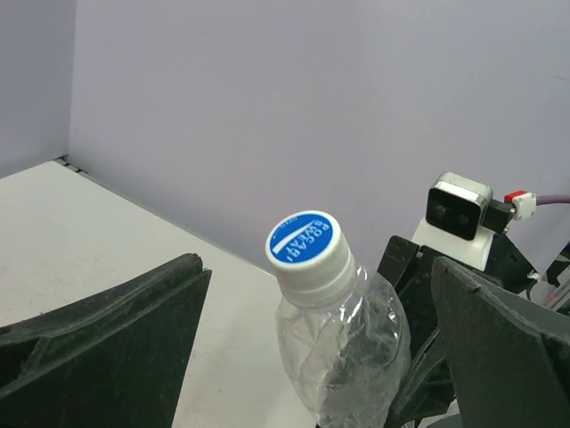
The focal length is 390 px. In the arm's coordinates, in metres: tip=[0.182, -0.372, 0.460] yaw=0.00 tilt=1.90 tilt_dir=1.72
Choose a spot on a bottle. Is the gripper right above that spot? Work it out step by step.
Bottle: pixel (343, 330)
Going straight down, the gripper lands at: (316, 262)
Error right in the picture ≈ 0.020 m
Error up in the picture ≈ -0.011 m
Picture right, in the arm's axes = (cos(yaw), sin(yaw)) = (cos(0.00), sin(0.00)) = (1.000, 0.000)
Picture up, in the arm's axes = (-sin(yaw), cos(yaw)) = (0.000, 1.000)
Move = error right × picture right + error up × picture up = 0.020 × (1.000, 0.000) + (-0.011) × (0.000, 1.000) = (0.020, -0.011) m
Goal = tip + move = (0.182, -0.372) + (0.020, -0.011) = (0.202, -0.383) m
Distance to move = √(0.020² + (-0.011)²) = 0.023 m
Lined up (within 0.02 m)? 0.023 ≥ 0.02, so no
